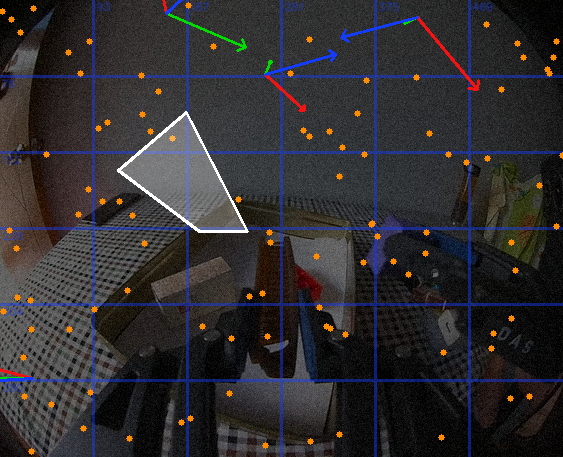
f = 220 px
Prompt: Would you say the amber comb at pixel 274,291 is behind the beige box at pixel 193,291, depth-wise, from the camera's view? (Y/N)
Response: N

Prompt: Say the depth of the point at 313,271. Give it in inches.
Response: 10.6 in

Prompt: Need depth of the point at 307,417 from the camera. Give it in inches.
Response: 4.6 in

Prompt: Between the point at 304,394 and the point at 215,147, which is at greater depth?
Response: the point at 215,147

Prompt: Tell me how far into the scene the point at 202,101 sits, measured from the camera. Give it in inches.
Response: 15.5 in

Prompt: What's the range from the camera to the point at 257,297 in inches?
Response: 4.4 in

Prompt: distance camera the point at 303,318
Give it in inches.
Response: 3.8 in

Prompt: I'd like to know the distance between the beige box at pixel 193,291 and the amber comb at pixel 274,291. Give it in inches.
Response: 3.5 in

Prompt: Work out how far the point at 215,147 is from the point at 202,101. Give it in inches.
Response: 4.7 in

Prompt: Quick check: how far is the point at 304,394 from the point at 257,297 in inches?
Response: 3.8 in

